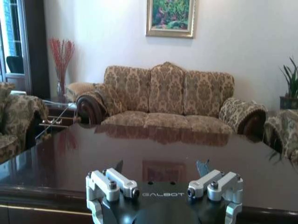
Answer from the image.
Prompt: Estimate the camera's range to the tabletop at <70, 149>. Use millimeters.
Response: It's 987 mm away.

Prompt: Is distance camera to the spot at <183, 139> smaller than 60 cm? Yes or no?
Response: No

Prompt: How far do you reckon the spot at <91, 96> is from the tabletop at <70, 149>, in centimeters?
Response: About 101.4 cm apart.

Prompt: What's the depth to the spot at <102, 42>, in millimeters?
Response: I'd estimate 2705 mm.

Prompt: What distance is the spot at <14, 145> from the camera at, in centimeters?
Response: It's about 123.2 cm away.

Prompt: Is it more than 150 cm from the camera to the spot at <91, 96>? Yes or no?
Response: Yes

